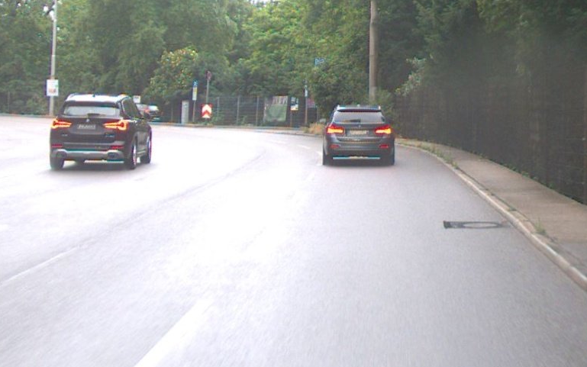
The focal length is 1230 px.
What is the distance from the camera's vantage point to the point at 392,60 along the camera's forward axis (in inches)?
2186

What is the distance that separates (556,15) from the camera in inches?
743

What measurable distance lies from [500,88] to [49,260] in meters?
18.5

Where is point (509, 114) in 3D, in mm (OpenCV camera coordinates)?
(4811, -1470, 27149)

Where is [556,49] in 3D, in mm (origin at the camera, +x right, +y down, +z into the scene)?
(4391, -2117, 20269)

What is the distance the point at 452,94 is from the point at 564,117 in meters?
21.5

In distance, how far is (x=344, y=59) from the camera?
57805mm

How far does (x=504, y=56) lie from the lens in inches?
1258

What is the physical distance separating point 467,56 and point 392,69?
20202 millimetres

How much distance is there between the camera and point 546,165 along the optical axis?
2141 cm

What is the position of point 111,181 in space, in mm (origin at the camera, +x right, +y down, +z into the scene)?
(-3455, -48, 24078)

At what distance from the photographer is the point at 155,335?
8.31 metres

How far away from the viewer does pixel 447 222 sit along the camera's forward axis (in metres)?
16.2

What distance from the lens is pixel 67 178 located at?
25.0 meters

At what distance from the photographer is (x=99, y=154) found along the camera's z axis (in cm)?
2713
